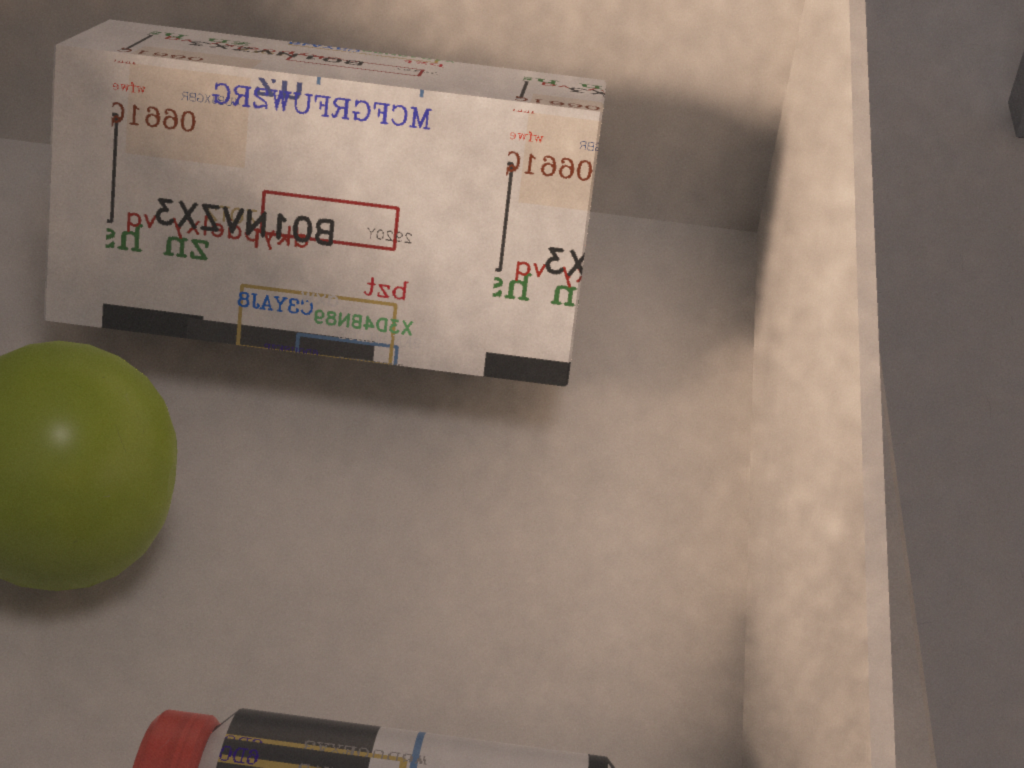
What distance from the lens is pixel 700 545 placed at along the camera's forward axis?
597mm

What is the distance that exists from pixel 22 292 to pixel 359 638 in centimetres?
18.7

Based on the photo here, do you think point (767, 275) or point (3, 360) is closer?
point (3, 360)

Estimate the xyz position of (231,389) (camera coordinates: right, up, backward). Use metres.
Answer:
(-0.092, -0.002, -0.631)

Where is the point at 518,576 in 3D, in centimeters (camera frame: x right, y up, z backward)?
(0.2, -5.8, -58.3)

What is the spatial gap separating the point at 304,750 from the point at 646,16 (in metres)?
0.301

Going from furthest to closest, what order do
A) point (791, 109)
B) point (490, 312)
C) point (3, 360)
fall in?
1. point (791, 109)
2. point (490, 312)
3. point (3, 360)

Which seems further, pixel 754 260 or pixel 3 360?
pixel 754 260

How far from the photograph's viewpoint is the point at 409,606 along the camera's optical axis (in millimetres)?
572

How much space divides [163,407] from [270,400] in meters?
0.079

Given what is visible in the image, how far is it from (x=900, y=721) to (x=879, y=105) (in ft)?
4.351

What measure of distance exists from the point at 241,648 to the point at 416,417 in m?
0.108

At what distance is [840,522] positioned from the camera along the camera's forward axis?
0.413 metres

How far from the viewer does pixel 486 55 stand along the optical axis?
66.7 centimetres

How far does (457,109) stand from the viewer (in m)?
0.580

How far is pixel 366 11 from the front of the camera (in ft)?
2.164

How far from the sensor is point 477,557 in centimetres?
58.7

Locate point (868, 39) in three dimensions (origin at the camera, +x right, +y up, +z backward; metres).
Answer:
(0.349, 0.338, -1.891)

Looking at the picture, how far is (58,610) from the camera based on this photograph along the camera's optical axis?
1.842ft

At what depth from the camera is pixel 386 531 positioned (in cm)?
59.2

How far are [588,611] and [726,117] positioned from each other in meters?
0.196

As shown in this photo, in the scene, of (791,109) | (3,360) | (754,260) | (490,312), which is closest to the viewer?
(3,360)
